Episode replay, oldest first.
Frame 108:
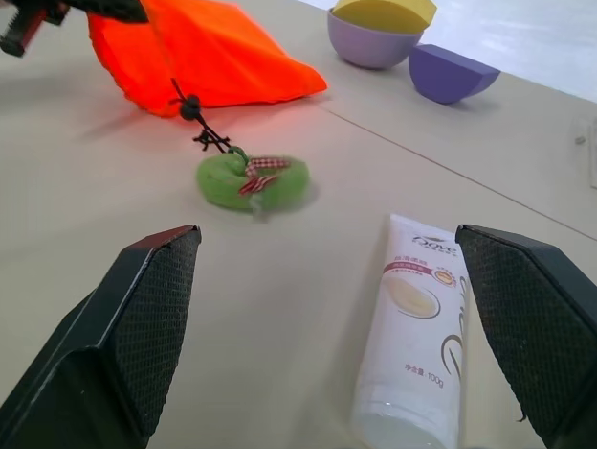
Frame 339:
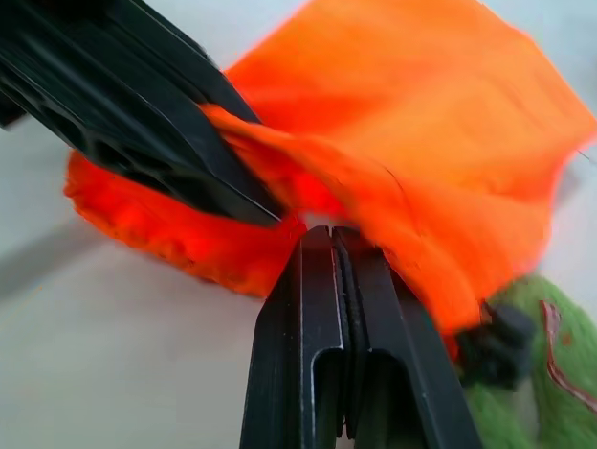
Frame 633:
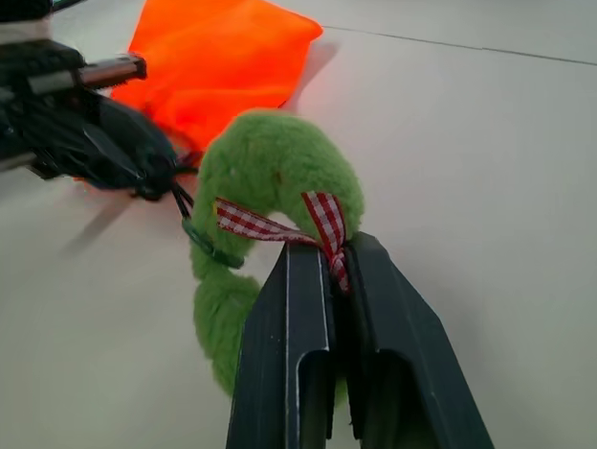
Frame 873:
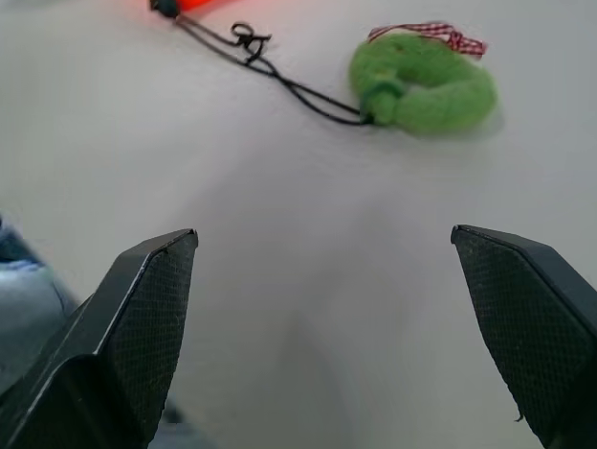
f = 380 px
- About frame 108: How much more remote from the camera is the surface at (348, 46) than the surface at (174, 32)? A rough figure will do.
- Around 182 millimetres
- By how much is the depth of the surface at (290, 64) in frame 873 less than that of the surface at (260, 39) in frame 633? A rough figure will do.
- 69 millimetres
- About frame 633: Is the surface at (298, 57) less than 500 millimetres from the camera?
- Yes
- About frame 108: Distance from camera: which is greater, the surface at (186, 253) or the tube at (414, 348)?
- The tube at (414, 348)
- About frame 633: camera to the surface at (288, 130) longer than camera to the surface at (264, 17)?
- No
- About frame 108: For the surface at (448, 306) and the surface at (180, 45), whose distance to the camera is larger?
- The surface at (180, 45)
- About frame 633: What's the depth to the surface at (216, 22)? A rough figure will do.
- Around 310 millimetres
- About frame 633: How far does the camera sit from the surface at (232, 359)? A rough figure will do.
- Around 92 millimetres
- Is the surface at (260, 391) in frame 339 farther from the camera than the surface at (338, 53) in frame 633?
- No
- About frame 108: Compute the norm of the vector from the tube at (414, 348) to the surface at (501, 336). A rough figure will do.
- Around 98 millimetres
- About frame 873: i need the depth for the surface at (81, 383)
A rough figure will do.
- Around 56 millimetres
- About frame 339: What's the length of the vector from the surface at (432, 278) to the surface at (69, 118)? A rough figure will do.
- Around 81 millimetres
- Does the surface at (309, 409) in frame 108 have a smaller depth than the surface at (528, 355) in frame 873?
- No
